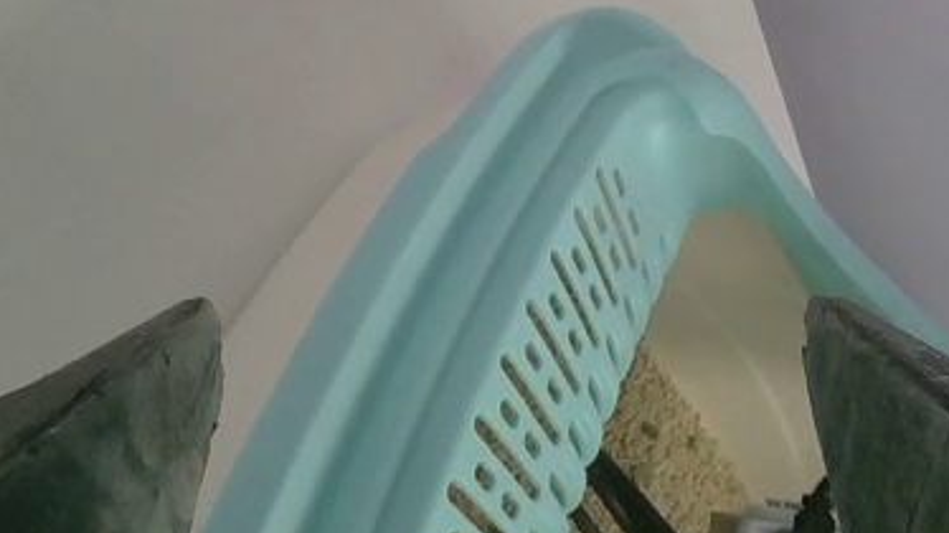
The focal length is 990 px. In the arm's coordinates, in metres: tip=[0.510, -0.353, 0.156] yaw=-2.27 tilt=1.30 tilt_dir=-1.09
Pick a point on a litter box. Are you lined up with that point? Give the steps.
Litter box: pixel (470, 298)
Going straight down, the gripper lands at: (42, 363)
Error right in the image: about 0.039 m
Error up in the image: about 0.012 m
Image right, in the arm's axes = (cos(yaw), sin(yaw)) = (cos(-2.27), sin(-2.27)) = (-0.644, -0.765)
Image up, in the arm's axes = (-sin(yaw), cos(yaw)) = (0.765, -0.644)
Move = error right * image right + error up * image up = 0.039 * (-0.644, -0.765) + 0.012 * (0.765, -0.644) = (-0.016, -0.038) m
Goal = tip + move = (0.510, -0.353) + (-0.016, -0.038) = (0.494, -0.391) m
Length of the move = sqrt((-0.016)^2 + (-0.038)^2) = 0.041 m
Lined up (within 0.02 m)? 0.041 >= 0.02, so no
